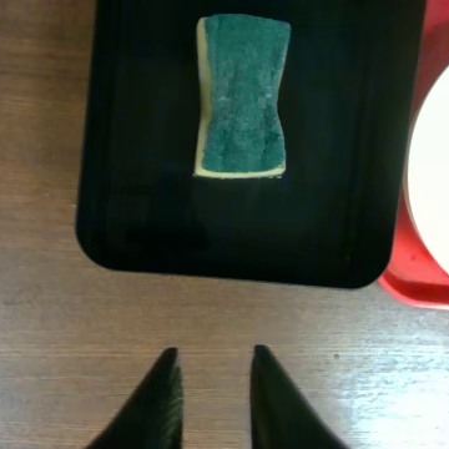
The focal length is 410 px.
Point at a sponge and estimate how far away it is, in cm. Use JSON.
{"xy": [241, 41], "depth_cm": 23.2}
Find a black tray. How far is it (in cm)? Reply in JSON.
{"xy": [297, 230], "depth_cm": 27.8}
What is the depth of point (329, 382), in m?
0.294
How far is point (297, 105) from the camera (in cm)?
27.0
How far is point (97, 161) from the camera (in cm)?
24.8
